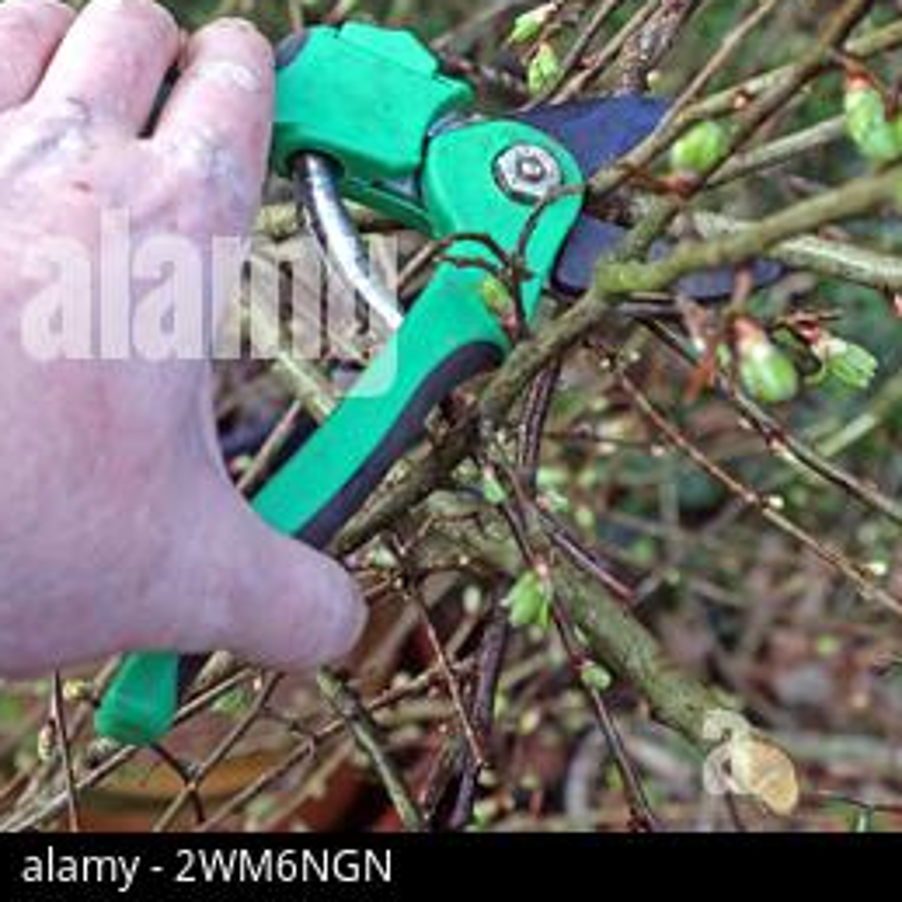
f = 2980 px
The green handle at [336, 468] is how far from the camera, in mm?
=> Around 567 mm.
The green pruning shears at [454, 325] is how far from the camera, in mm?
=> Around 572 mm.
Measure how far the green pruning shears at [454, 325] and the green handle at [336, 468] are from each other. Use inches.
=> Looks like 1.4 in.
